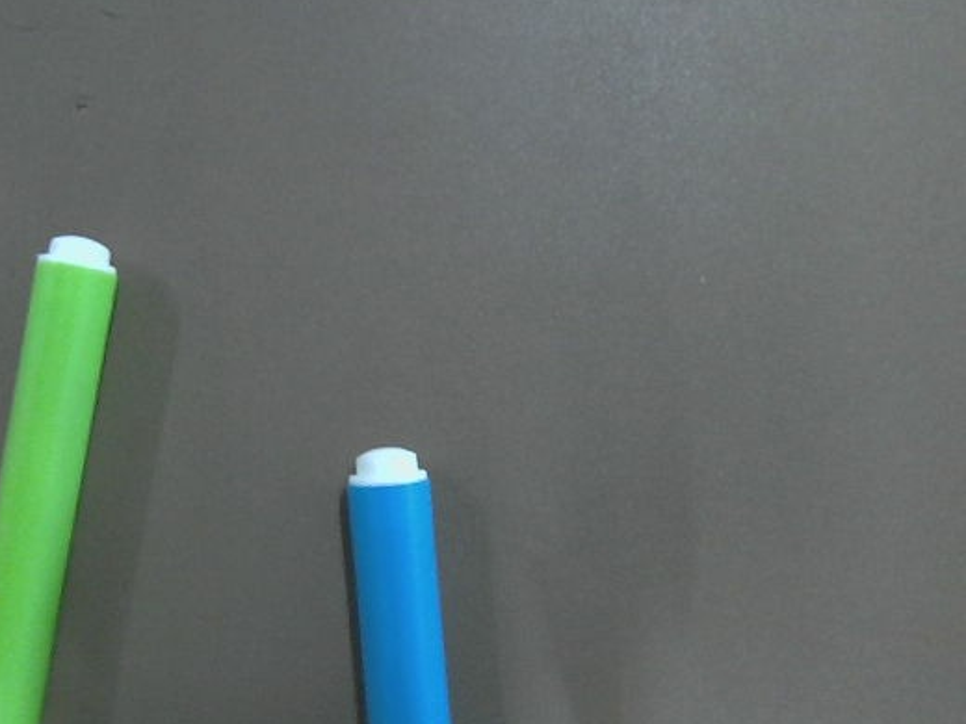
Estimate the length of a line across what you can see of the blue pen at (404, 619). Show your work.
True span ≈ 1.6 cm
Edges: (358, 623), (441, 617)
Span in the image = √((441 − 358)² + (623 − 617)²) = 83 px
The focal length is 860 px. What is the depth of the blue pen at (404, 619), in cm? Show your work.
Distance from the camera = focal length × true span ÷ span in the image = 860 × 1.6 ÷ 83 = 16.6 cm
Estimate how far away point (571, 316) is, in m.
0.17
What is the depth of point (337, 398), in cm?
17.4
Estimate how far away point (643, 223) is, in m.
0.17
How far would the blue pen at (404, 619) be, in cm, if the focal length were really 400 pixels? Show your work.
Distance from the camera = focal length × true span ÷ span in the image = 400 × 1.6 ÷ 83 = 7.7 cm
